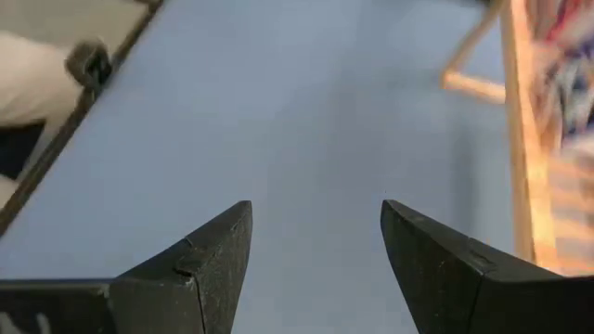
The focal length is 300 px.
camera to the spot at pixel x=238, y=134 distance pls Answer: The spot at pixel x=238, y=134 lies at roughly 43.2 cm from the camera.
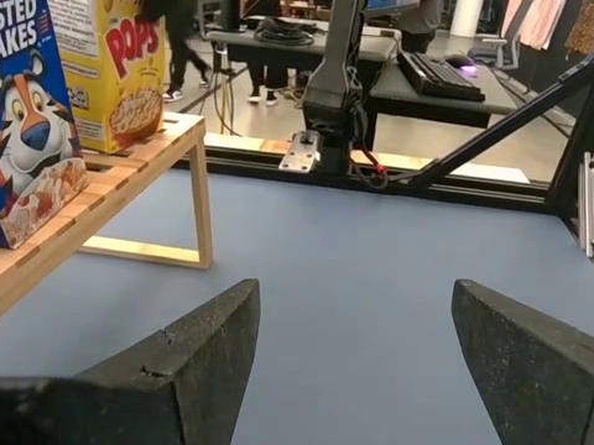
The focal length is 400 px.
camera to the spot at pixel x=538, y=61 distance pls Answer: The spot at pixel x=538, y=61 lies at roughly 421.0 cm from the camera.
